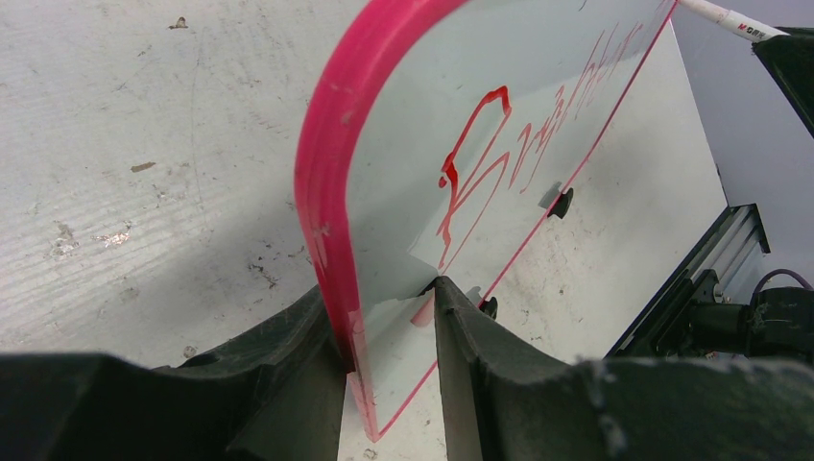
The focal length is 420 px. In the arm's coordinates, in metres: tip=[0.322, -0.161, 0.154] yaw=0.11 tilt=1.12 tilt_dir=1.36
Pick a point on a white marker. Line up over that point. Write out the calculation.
White marker: pixel (747, 28)
Going straight down, the gripper lands at: (390, 282)
Offset right in the picture ~ 0.214 m
Offset up in the picture ~ 0.153 m
Picture right, in the arm's axes = (cos(yaw), sin(yaw)) = (cos(0.11), sin(0.11)) = (0.994, 0.110)
Picture up, in the arm's axes = (-sin(yaw), cos(yaw)) = (-0.110, 0.994)
Move = offset right * picture right + offset up * picture up = 0.214 * (0.994, 0.110) + 0.153 * (-0.110, 0.994) = (0.196, 0.176) m
Goal = tip + move = (0.322, -0.161) + (0.196, 0.176) = (0.518, 0.015) m
Distance to move = sqrt(0.196**2 + 0.176**2) = 0.263 m
Lined up already (within 0.02 m)? 0.263 >= 0.02, so no
